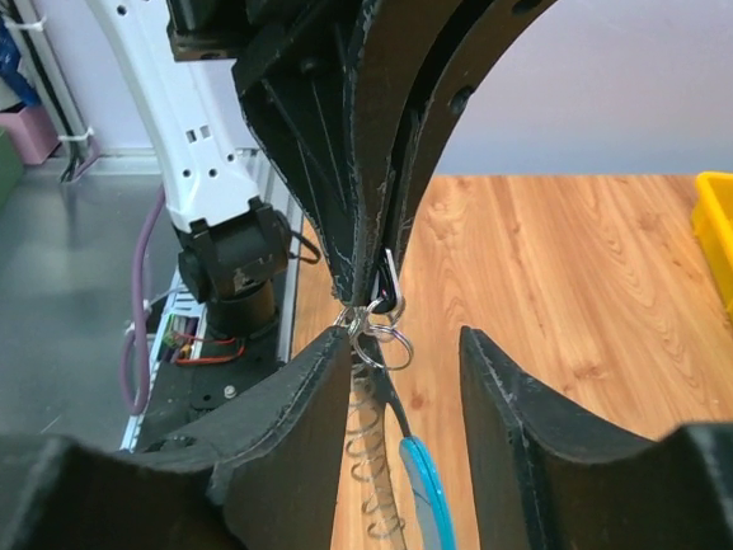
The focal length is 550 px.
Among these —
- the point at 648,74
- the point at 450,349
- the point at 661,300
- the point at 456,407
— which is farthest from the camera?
the point at 648,74

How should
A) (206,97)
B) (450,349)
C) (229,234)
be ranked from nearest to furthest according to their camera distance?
(206,97), (229,234), (450,349)

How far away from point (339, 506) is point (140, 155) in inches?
21.58

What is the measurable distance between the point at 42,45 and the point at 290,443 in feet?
2.385

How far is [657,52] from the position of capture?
0.661 m

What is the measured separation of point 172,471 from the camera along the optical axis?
4.4 cm

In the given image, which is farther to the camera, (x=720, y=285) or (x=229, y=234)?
(x=720, y=285)

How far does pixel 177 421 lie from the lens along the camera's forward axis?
475 mm

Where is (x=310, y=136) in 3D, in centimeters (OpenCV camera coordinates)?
(-1.6, -4.2, 16.6)

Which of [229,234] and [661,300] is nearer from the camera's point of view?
[229,234]

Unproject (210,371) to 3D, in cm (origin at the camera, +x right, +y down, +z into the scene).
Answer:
(-14.1, 8.8, 51.0)

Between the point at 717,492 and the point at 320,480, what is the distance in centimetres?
8.1

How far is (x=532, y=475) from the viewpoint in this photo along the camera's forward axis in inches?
2.43

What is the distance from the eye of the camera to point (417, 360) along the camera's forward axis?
0.522m

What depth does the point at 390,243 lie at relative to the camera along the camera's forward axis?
17.4 cm

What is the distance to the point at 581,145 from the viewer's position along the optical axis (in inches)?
29.70

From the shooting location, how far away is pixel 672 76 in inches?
26.91

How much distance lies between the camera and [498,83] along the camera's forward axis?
695 mm

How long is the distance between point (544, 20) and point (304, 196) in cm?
58.0

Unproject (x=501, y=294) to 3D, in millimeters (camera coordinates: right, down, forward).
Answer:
(146, 21, 580)

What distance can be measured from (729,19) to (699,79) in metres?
0.077

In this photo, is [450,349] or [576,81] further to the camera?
[576,81]

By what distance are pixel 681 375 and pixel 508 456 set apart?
51.7 centimetres
